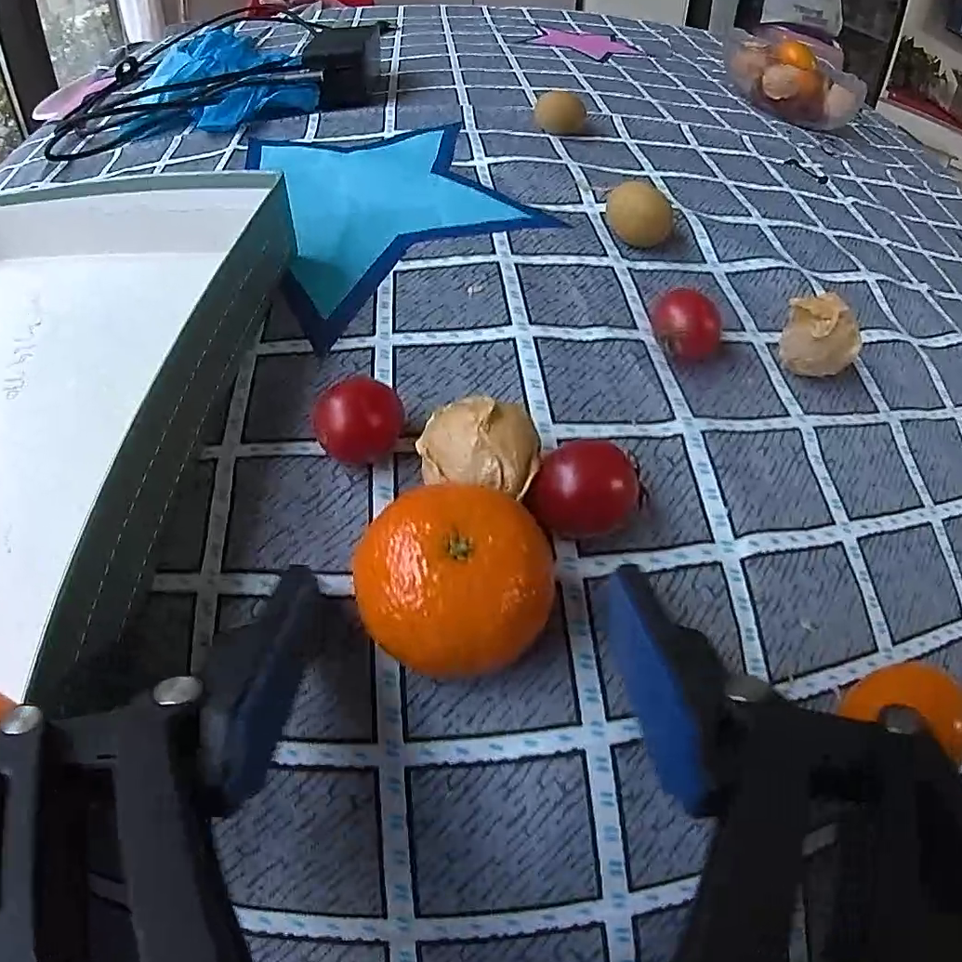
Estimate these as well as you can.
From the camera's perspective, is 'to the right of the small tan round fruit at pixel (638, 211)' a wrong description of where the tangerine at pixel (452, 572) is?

yes

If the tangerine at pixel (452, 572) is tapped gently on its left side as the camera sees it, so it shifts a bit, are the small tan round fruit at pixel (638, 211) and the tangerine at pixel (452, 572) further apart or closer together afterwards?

closer together

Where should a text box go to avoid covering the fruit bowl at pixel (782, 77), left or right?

left

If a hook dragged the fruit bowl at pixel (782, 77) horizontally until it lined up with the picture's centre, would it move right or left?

left

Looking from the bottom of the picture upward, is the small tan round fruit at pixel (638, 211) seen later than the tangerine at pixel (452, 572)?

yes

